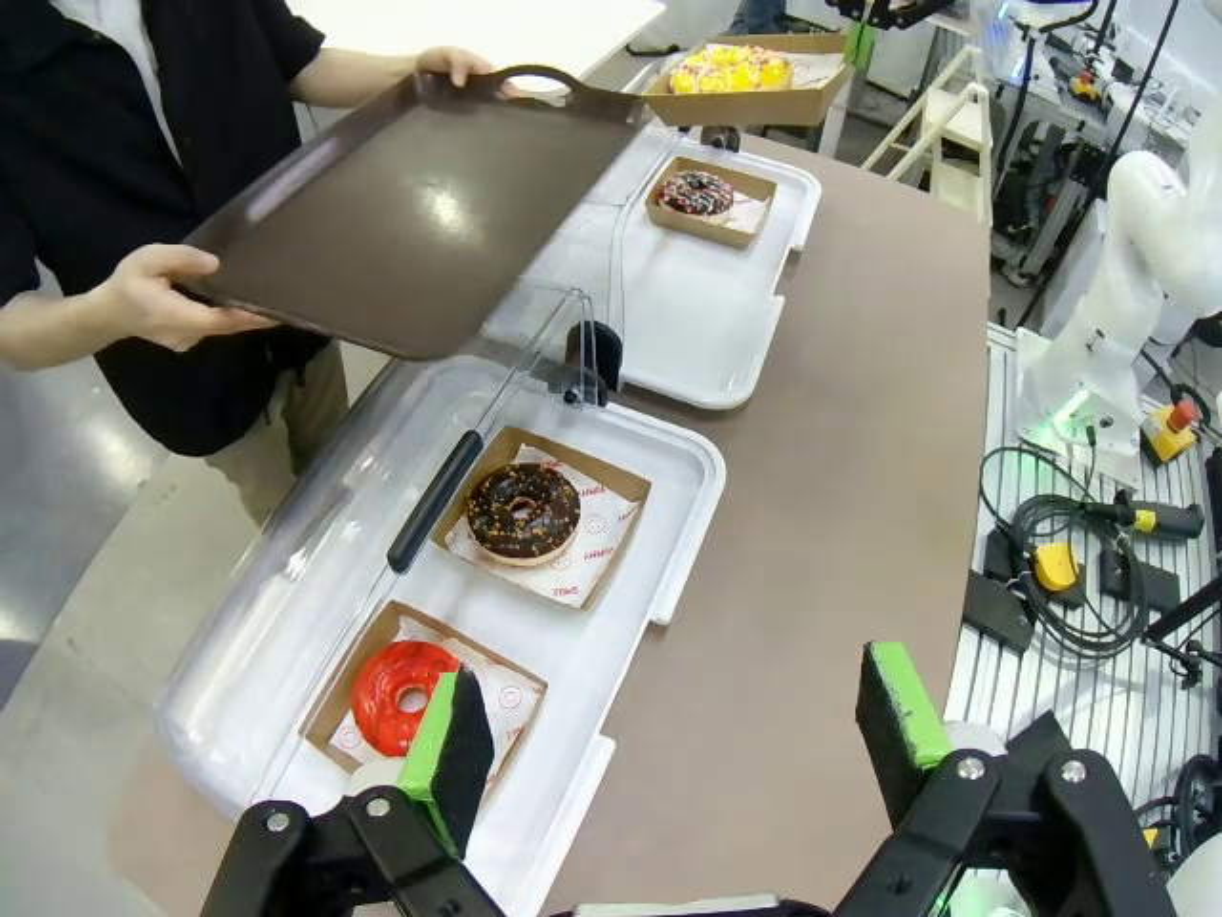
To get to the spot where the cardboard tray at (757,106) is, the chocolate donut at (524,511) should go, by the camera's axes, 0.174 metres right, 0.290 metres up and 0.132 metres back.
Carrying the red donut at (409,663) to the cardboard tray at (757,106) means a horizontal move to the right in the frame.
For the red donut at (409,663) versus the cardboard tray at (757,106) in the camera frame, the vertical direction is down.
